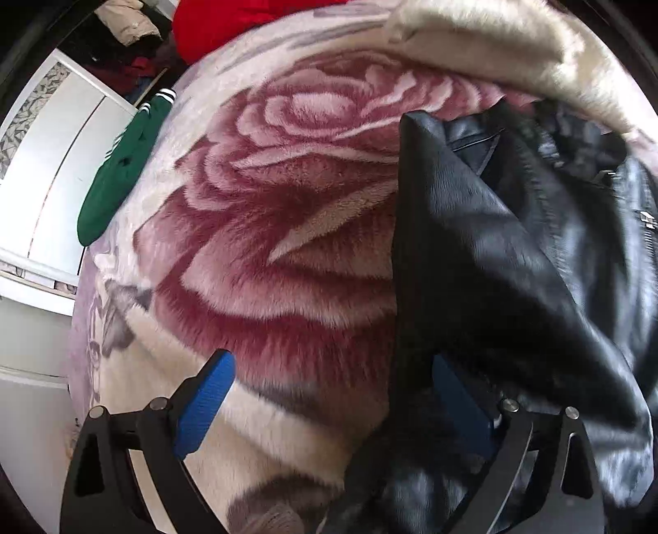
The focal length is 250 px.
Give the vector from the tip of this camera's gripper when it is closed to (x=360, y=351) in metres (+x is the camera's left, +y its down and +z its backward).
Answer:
(-0.018, 0.008, -0.008)

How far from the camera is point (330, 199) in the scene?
0.559ft

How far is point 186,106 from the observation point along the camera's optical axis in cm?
31.5

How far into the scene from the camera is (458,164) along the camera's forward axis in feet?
0.345

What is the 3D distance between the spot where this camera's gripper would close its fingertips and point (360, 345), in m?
0.021

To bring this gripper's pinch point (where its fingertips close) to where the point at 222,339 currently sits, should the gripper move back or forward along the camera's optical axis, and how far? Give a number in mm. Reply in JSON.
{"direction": "forward", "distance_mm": 36}

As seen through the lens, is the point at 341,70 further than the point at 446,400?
Yes

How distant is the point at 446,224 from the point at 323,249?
3.23 inches

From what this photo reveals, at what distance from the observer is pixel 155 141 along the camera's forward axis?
0.349 metres

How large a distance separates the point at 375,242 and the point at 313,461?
0.462ft

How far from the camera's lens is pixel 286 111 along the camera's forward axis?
21.4 centimetres

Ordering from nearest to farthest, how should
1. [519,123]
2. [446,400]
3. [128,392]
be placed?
[446,400] < [519,123] < [128,392]

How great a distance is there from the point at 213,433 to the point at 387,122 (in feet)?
0.928

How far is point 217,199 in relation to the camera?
8.18 inches

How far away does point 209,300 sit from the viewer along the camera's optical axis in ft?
0.590

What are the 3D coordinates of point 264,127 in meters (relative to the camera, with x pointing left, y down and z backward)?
(0.065, -0.150, -0.216)

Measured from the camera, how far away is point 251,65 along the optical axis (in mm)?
271

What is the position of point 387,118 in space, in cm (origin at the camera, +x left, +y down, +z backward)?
(-4.8, -13.1, -17.6)

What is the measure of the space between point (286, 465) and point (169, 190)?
30.8 centimetres

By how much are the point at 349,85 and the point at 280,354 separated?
0.251 m

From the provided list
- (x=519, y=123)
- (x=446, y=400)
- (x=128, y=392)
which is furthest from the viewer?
(x=128, y=392)

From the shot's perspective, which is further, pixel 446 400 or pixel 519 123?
pixel 519 123

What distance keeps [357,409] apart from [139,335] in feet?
0.620

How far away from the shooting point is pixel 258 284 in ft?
0.556

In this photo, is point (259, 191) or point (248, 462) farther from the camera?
point (259, 191)

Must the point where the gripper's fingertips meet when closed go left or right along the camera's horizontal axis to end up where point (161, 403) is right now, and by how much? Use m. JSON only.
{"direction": "left", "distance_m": 0.059}

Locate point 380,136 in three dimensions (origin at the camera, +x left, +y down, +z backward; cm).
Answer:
(-3.9, -10.8, -17.2)
